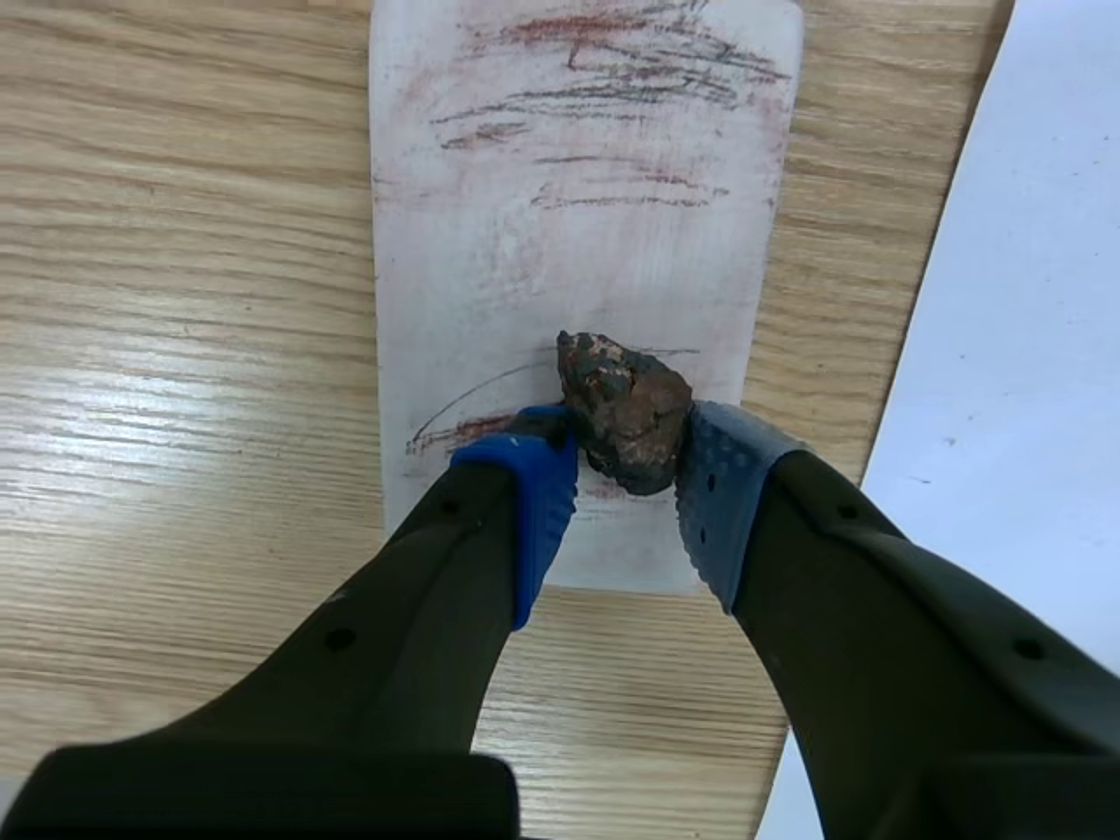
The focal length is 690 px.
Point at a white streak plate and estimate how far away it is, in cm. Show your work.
Position in the image: (578, 263)
Edge pixels: (375, 265), (763, 265)
Size in pixels = 763 - 375 = 388 px
Actual size ≈ 6.6 cm
Distance = focal length × actual size / size in pixels = 690 × 6.6 / 388 = 11.7 cm
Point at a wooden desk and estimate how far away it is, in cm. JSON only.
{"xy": [177, 315], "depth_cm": 12.3}
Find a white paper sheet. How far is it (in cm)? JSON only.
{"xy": [1033, 263], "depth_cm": 11.5}
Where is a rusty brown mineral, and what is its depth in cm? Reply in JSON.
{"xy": [625, 412], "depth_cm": 13.3}
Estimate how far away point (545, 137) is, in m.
0.109
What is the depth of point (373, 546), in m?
0.143
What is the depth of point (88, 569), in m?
0.147
